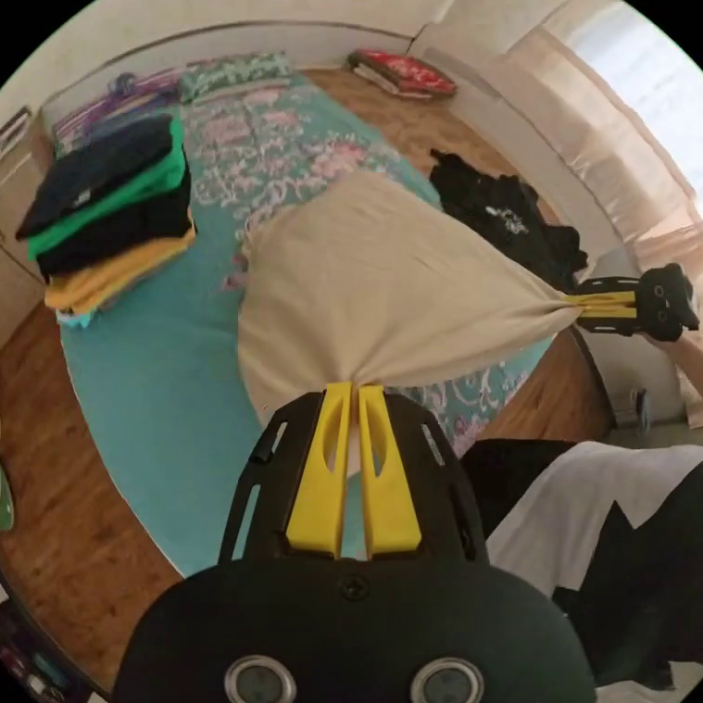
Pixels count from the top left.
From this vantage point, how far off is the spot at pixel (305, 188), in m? Close to 0.740 m.
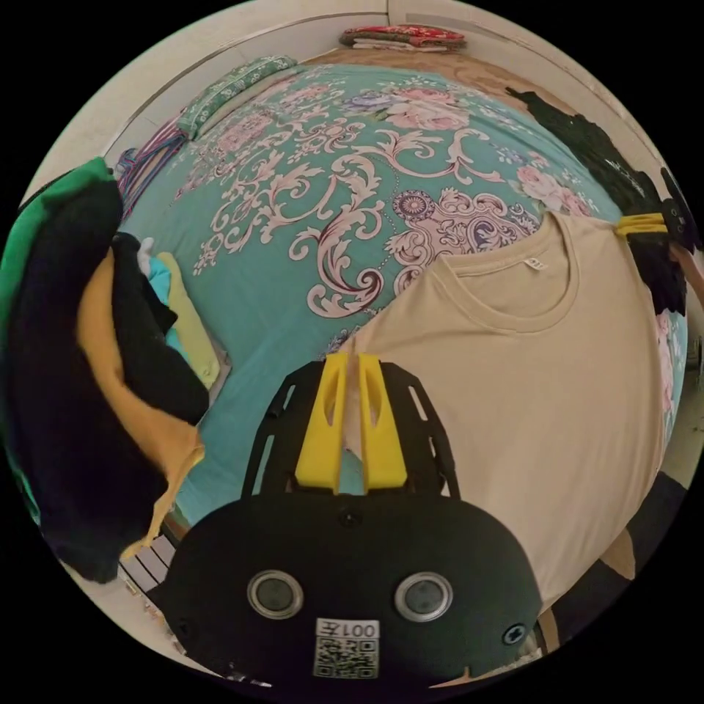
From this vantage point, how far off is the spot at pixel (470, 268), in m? Close to 0.197 m.
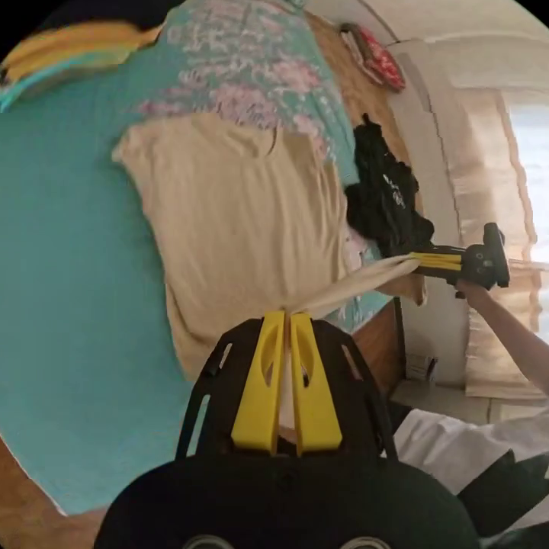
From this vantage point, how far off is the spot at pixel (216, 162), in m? Close to 0.428 m.
